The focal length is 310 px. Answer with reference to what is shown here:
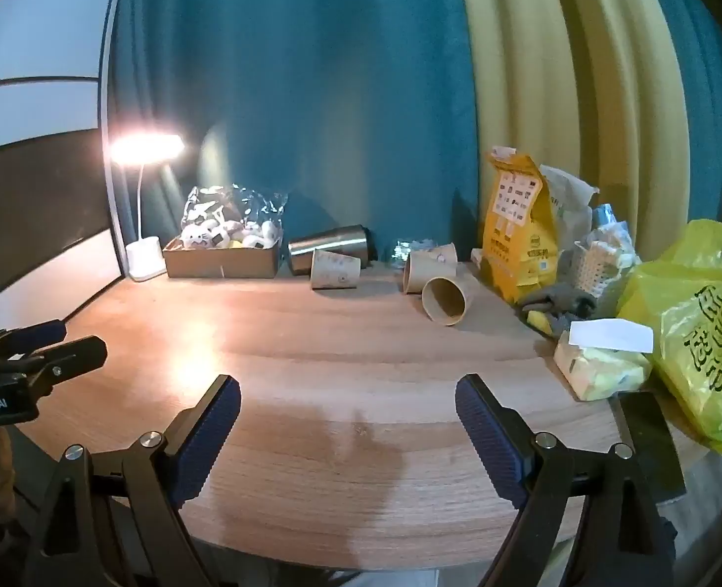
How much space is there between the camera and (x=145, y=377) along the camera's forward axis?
311 mm

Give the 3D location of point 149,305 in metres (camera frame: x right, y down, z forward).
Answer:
(-0.393, 0.023, 0.469)

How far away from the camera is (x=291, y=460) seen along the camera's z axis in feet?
0.784

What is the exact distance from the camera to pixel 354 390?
0.326 metres

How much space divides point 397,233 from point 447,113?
287 millimetres

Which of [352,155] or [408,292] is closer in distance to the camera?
[408,292]

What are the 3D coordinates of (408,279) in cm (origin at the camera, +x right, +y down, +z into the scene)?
(8.6, -2.5, 54.9)

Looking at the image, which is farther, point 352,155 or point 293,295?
point 352,155

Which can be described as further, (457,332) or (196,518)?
(457,332)

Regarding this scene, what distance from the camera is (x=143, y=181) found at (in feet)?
1.780

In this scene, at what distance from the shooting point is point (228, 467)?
0.732 ft

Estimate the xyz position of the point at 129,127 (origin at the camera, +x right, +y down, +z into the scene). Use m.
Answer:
(-0.514, -0.374, 0.459)

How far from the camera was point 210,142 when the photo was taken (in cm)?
54.7

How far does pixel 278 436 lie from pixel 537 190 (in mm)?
482

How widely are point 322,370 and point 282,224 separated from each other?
403 millimetres

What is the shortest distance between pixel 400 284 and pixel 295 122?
15.49 inches

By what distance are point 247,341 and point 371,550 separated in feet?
1.025

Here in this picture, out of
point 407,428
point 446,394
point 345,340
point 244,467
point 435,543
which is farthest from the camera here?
point 345,340

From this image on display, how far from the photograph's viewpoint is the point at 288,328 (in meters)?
0.436

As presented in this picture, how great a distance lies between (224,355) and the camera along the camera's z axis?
36.7cm

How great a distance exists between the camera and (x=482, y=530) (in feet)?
0.561

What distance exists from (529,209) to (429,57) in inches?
14.72

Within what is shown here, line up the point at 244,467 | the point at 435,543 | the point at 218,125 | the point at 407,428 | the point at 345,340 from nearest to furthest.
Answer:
the point at 435,543 → the point at 244,467 → the point at 407,428 → the point at 345,340 → the point at 218,125
